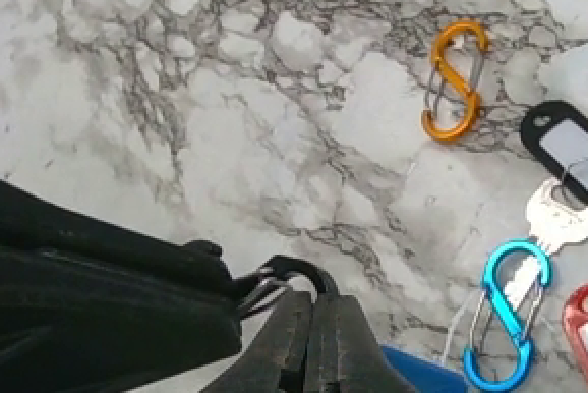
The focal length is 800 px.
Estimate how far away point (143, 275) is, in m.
0.157
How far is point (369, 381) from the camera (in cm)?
9.8
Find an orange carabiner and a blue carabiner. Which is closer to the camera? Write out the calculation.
Orange carabiner: at (452, 78), depth ~ 31.0 cm
Blue carabiner: at (493, 296), depth ~ 26.9 cm
Comparison: 26.9 < 31.0
Answer: blue carabiner
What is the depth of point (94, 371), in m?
0.161
